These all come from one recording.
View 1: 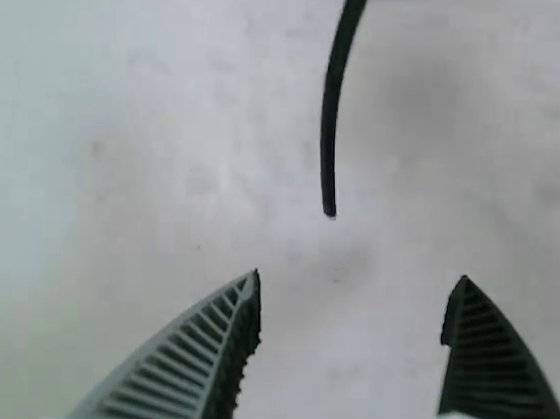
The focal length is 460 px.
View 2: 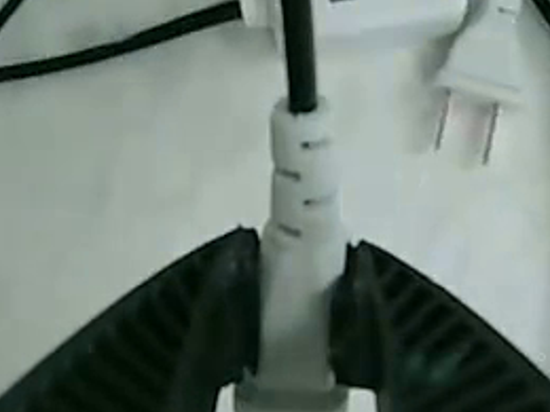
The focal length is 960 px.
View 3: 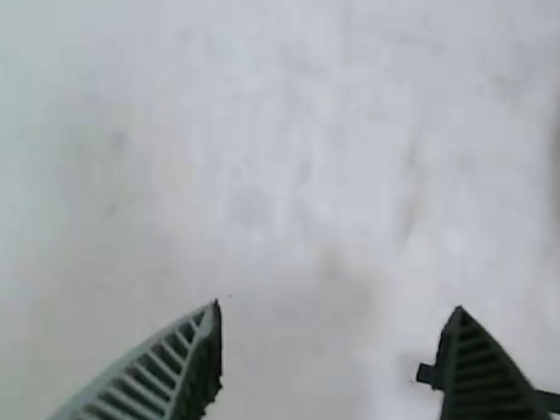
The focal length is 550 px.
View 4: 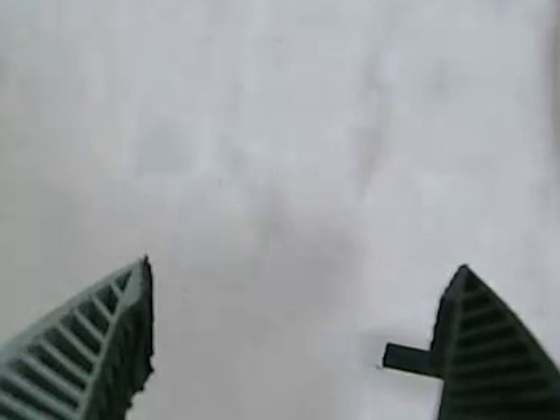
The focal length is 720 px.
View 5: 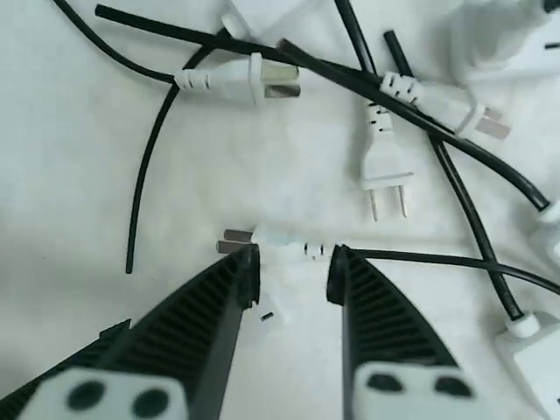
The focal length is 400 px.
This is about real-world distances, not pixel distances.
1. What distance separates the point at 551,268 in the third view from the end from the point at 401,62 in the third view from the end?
It comes to 2.5 inches.
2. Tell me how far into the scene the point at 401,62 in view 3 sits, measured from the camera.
It's 5.9 inches away.
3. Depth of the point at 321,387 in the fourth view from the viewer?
5.7 inches, roughly.
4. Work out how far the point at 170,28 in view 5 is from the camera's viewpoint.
7.1 inches.
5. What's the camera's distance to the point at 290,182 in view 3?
5.9 inches from the camera.
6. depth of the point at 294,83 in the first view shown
That's 6.4 inches.
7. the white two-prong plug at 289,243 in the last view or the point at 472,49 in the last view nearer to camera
I'd say the point at 472,49 in the last view.
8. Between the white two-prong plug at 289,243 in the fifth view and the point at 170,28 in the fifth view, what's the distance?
Close to 4.4 inches.
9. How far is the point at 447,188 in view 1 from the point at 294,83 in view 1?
Best guess: 2.5 inches.
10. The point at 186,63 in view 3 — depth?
Approximately 6.3 inches.
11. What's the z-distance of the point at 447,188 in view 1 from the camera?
Close to 5.9 inches.
